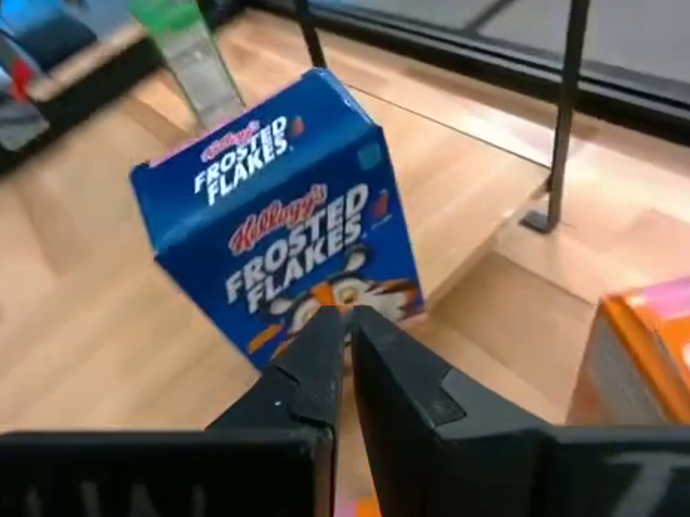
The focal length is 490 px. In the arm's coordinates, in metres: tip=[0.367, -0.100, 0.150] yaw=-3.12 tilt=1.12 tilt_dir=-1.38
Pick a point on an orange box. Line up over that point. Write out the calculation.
Orange box: at (687, 347)
Spot straight below the gripper: (443, 511)
Gap right in the picture ≈ 0.072 m
Gap up in the picture ≈ 0.000 m
Picture right, in the arm's axes = (cos(yaw), sin(yaw)) = (cos(-3.12), sin(-3.12)) = (-1.000, -0.022)
Picture up, in the arm's axes = (-sin(yaw), cos(yaw)) = (0.022, -1.000)
Move = gap right · picture right + gap up · picture up = 0.072 · (-1.000, -0.022) + 0.000 · (0.022, -1.000) = (-0.072, -0.002) m
Target = tip + move = (0.367, -0.100) + (-0.072, -0.002) = (0.295, -0.102) m
Length of the move = √((-0.072)² + (-0.002)²) = 0.072 m
Lined up before the move (within 0.02 m)? 0.072 ≥ 0.02, so no
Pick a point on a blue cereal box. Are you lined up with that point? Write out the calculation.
Blue cereal box: at (270, 204)
Spot straight below the gripper: (443, 511)
Gap right in the picture ≈ -0.022 m
Gap up in the picture ≈ 0.047 m
Picture right, in the arm's axes = (cos(yaw), sin(yaw)) = (cos(-3.12), sin(-3.12)) = (-1.000, -0.022)
Picture up, in the arm's axes = (-sin(yaw), cos(yaw)) = (0.022, -1.000)
Move = gap right · picture right + gap up · picture up = -0.022 · (-1.000, -0.022) + 0.047 · (0.022, -1.000) = (0.023, -0.047) m
Target = tip + move = (0.367, -0.100) + (0.023, -0.047) = (0.390, -0.147) m
Length of the move = √(0.023² + (-0.047)²) = 0.052 m
Lined up (within 0.02 m)? 0.052 ≥ 0.02, so no
